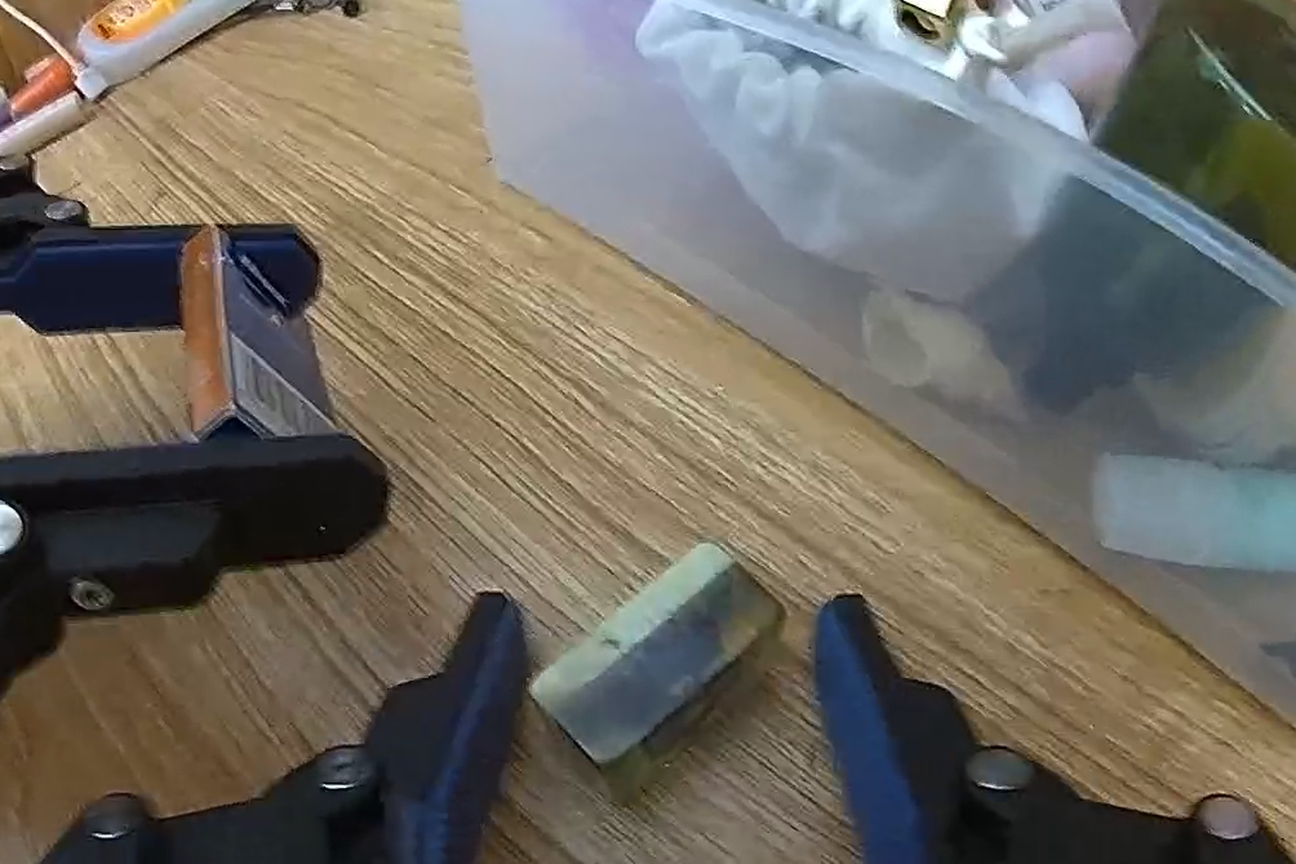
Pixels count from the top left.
[request] With the gripper at the image centre, which of its sides is less likely to bump the pack, left or right?
a. right
b. left
[reply] a.
[request] In a top-to-bottom list of what's in the photo, would the small green block at pixel (665, 683) be placed ahead of the pack?
a. no
b. yes
[reply] a.
[request] Viewed in portrait after an anticlockwise quarter-turn, does the pack lie toward the bottom or top?
a. top
b. bottom
[reply] b.
[request] Suppose the photo is turned upside down. Does the pack end up nearer the bottom than the small green block at pixel (665, 683)?
a. no
b. yes
[reply] b.
